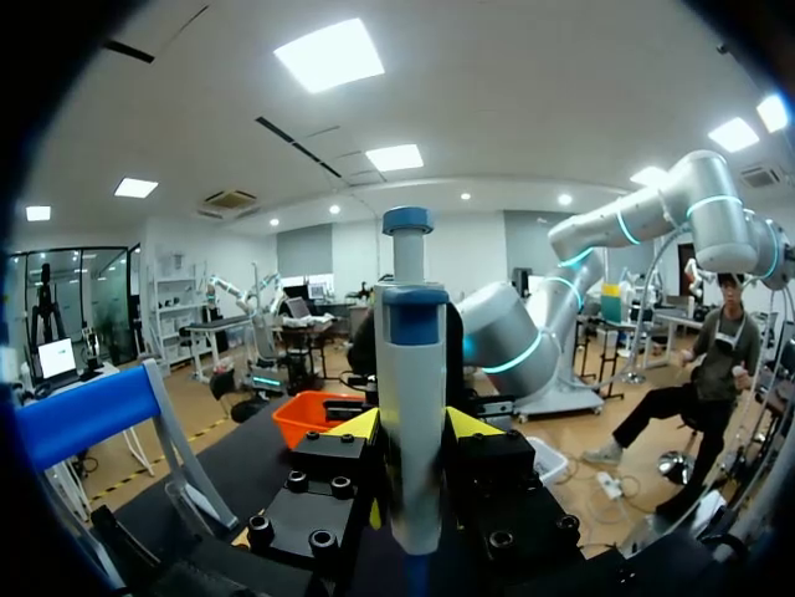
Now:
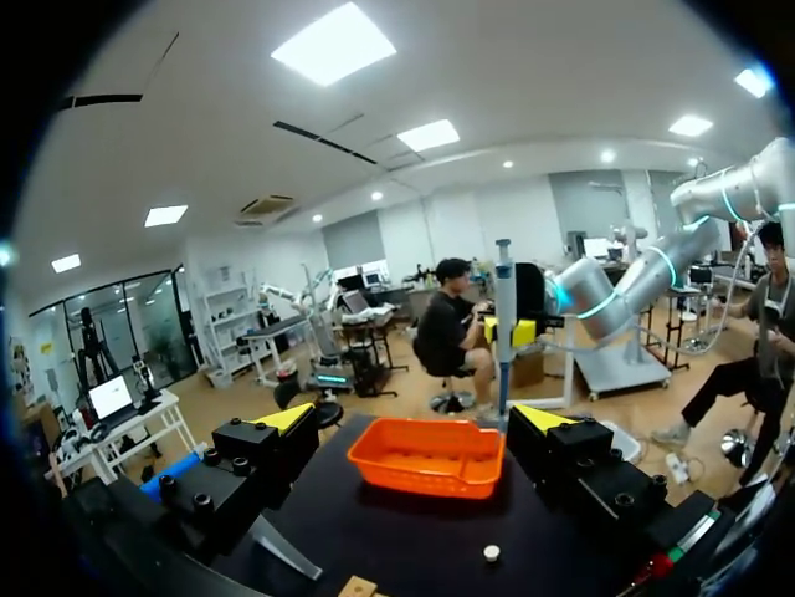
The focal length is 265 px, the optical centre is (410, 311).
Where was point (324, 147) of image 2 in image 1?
[296, 152]
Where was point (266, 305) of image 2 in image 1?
[213, 298]
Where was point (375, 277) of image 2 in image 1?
[320, 290]
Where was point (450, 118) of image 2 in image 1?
[419, 144]
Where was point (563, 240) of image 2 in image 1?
[508, 275]
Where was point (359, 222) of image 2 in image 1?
[313, 232]
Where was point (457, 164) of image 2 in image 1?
[417, 190]
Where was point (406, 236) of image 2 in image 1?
[356, 254]
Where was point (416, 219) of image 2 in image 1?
[368, 238]
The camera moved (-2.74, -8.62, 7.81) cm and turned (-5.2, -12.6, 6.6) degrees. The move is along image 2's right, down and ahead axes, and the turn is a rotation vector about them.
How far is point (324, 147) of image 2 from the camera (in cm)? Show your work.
In image 1: (296, 152)
Lens distortion: too large to triangulate
Depth by eye: about 231.8 cm
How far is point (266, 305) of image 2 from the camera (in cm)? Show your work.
In image 1: (213, 298)
Lens distortion: too large to triangulate
Depth by eye: about 265.8 cm
